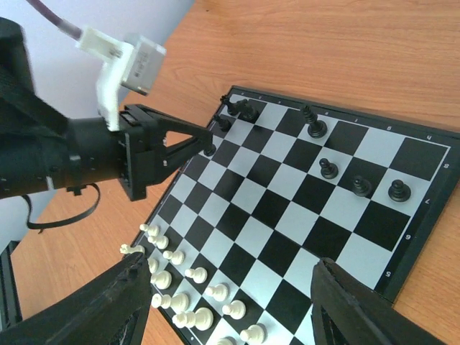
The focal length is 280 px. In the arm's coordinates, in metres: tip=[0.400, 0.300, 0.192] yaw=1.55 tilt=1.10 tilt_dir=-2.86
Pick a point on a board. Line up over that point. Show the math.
Board: pixel (253, 213)
Spot straight below the gripper: (343, 304)
Gap right in the picture: about -0.074 m
Gap up in the picture: about 0.090 m
Picture right, in the arm's axes = (cos(yaw), sin(yaw)) = (cos(1.55), sin(1.55)) = (0.021, 1.000)
Picture up, in the arm's axes = (-sin(yaw), cos(yaw)) = (-1.000, 0.021)
Move = gap right * picture right + gap up * picture up = -0.074 * (0.021, 1.000) + 0.090 * (-1.000, 0.021) = (-0.092, -0.072) m
Target = tip + move = (0.400, 0.300) + (-0.092, -0.072) = (0.308, 0.228) m
Length of the move = sqrt((-0.092)^2 + (-0.072)^2) = 0.117 m
Lined up before the move (within 0.02 m)? 0.117 >= 0.02, so no
